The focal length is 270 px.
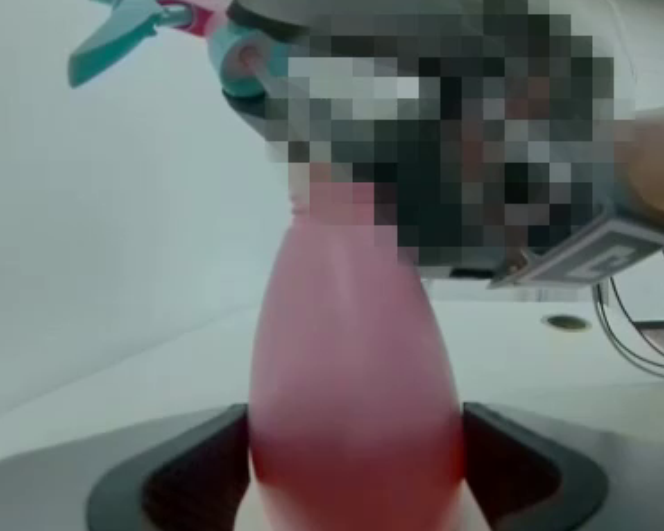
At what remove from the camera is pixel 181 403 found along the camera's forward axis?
0.21 metres

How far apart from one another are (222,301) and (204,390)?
0.26m

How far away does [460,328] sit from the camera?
0.30 metres

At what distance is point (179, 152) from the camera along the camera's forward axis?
38.5cm

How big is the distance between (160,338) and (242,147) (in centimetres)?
37.4

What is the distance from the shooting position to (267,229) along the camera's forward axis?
577mm

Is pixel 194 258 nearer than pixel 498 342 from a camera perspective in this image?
No

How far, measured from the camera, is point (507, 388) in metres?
0.17

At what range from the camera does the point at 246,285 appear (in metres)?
0.52

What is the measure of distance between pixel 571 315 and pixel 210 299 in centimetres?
54.8

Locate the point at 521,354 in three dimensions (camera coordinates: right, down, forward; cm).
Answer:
(18.2, 8.7, 21.6)

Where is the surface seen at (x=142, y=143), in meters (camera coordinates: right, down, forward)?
(-0.269, -0.171, 0.329)

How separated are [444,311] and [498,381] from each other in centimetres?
18.0

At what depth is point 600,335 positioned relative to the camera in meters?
0.21

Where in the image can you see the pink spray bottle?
[349, 410]

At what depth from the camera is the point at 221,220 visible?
466mm

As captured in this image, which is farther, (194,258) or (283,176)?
(283,176)

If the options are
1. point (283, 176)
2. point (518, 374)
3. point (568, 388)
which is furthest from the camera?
point (283, 176)
